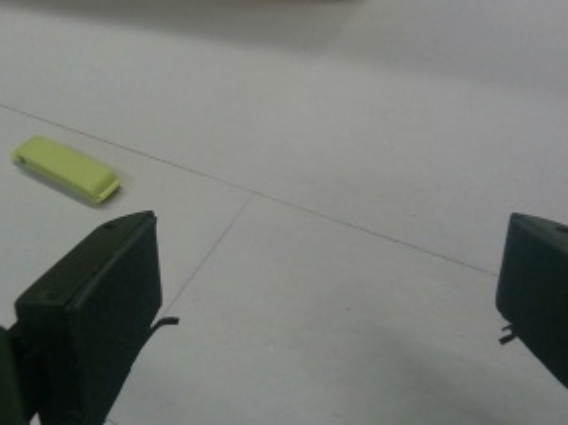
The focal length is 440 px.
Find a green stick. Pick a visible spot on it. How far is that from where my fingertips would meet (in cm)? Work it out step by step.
Where the fingertips would meet: at (322, 239), depth ≈ 11.2 cm
Green stick: at (67, 169), depth ≈ 18.4 cm
Ahead = object depth - fingertip depth = 18.4 - 11.2 = 7.2 cm
Right of the fingertips ≈ -10.2 cm
Down from the fingertips ≈ -2.5 cm
Total distance = √(ahead² + right² + down²) = √(7.2² + (-10.2)² + (-2.5)²) = 12.7 cm
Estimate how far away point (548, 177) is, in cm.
16.1
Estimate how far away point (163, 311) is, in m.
0.146
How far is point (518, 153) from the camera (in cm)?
17.0
